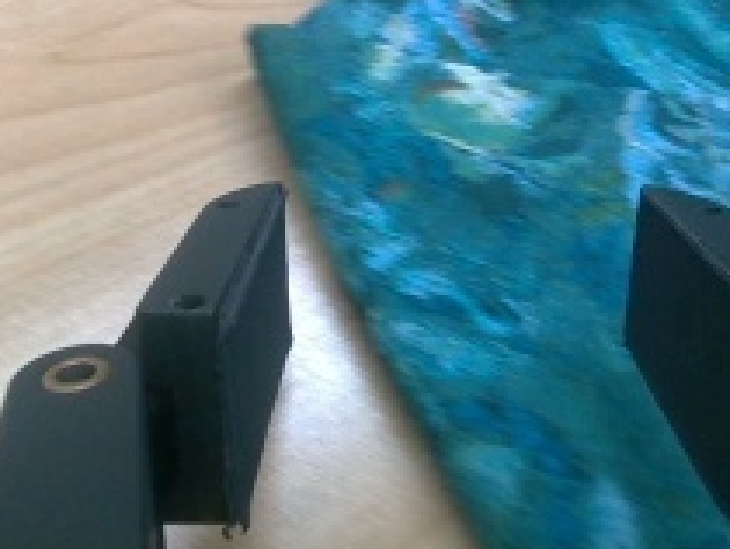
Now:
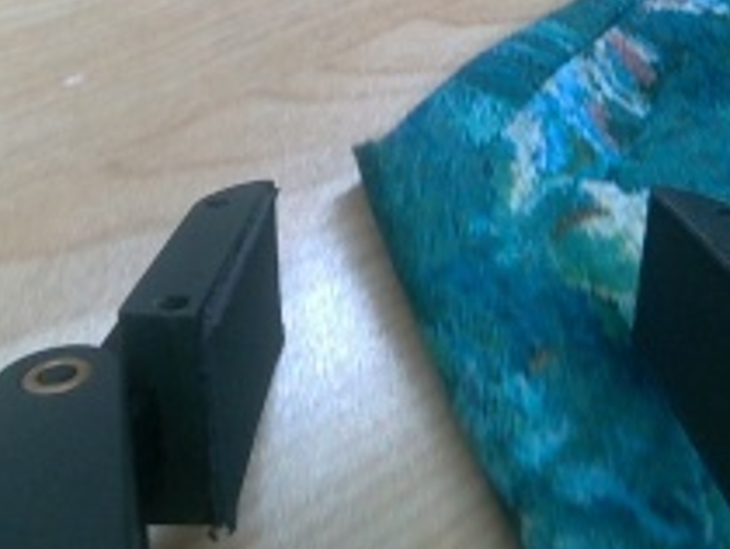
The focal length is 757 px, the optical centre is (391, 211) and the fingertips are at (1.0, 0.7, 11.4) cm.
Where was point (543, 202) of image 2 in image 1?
[405, 74]
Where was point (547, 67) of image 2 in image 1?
out of view
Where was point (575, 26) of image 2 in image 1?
out of view
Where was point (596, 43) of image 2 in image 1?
out of view
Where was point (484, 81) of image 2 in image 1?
out of view
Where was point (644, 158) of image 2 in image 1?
[508, 55]
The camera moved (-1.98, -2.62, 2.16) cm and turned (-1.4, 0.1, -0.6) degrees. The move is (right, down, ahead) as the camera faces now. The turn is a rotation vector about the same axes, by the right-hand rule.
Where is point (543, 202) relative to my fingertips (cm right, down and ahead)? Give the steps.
Same point in image 1: (405, 74)
Lens distortion: small
Without the rotation = (405, 74) rotated by (1.4, -0.1, 0.6) degrees = (405, 55)
Parallax in y = 55 - 202 = -147 px
Pixels from centre = 55 - 211 = -156 px
Depth = (focal length · move down - pixels from centre · move ahead) / parallax = (757 · (-2.62) - (-156) · 2.16) / (-147) = (-1983.34 - (-336.96)) / (-147) = -1646.38 / (-147) = 11.2 cm
Right of the camera = (x - centre x) · depth / focal length = (543 - 391) · 11.2 / 757 = 2.2 cm
Down from the camera = (y - centre y) · depth / focal length = (202 - 211) · 11.2 / 757 = -0.1 cm
Offset = (right, down, depth) - fingertips = (2.2, -0.1, 11.2) - (1.0, 0.7, 11.4) = (1.2, -0.8, -0.2) cm
Would closing now pinch that exact spot? yes
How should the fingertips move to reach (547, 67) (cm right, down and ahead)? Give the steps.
Same point in image 1: out of view, so can't triangulate
Estimated depth ≈ 12.5 cm
Right of the camera = (x - centre x) · depth / focal length = (547 - 391) · 12.5 / 757 = 2.6 cm
Down from the camera = (y - centre y) · depth / focal length = (67 - 211) · 12.5 / 757 = -2.4 cm
Offset = (right, down, depth) - fingertips = (2.6, -2.4, 12.5) - (1.0, 0.7, 11.4) = (1.6, -3.1, 1.1) cm
Would closing now pinch that exact spot? no
